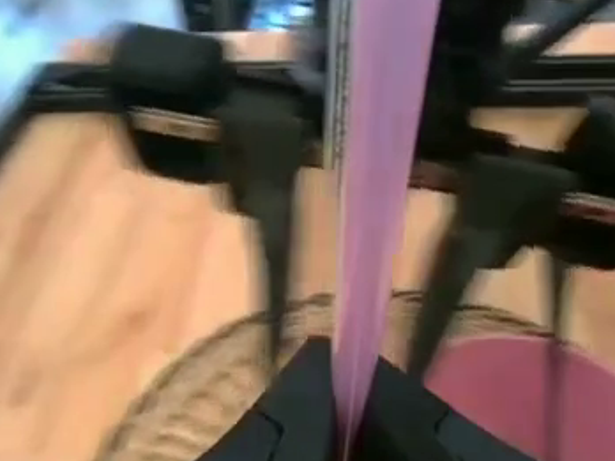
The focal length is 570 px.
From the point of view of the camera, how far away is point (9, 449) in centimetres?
36.1

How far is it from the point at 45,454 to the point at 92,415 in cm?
3.8

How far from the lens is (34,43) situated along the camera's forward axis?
2.604 meters

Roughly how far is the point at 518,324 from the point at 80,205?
40.0 cm

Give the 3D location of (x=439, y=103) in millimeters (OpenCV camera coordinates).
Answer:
(41, -40, 186)

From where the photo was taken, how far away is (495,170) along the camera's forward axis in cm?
17.0

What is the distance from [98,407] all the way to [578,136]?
340 millimetres

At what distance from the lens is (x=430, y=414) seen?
0.072 meters

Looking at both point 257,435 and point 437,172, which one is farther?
point 437,172

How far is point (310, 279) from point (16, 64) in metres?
2.493

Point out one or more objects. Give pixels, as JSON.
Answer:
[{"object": "pink utensil", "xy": [386, 154]}]

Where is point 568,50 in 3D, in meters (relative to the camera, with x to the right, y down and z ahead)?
(0.286, -0.197, 0.652)

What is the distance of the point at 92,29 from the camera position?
2.646 metres

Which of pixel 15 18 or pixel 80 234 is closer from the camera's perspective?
pixel 80 234

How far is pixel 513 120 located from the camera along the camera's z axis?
59.2cm

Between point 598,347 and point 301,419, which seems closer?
point 301,419

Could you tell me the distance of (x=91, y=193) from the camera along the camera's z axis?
0.552 metres

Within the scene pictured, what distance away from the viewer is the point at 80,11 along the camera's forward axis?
9.167ft
